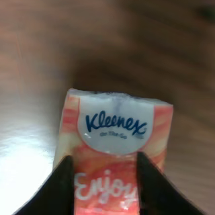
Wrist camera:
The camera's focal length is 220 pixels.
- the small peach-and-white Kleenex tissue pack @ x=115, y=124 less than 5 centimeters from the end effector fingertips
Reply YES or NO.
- YES.
